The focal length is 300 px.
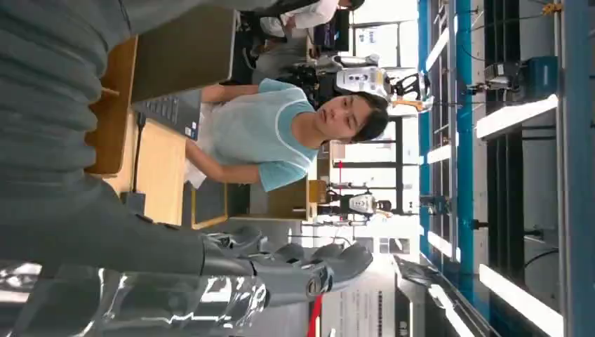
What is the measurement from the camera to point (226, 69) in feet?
1.325

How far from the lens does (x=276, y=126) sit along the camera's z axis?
108.9 cm

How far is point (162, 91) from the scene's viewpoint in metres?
0.431

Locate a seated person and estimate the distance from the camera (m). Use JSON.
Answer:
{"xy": [281, 137], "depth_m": 1.084}

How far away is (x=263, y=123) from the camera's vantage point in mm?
1104

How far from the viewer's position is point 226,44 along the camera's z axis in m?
0.411
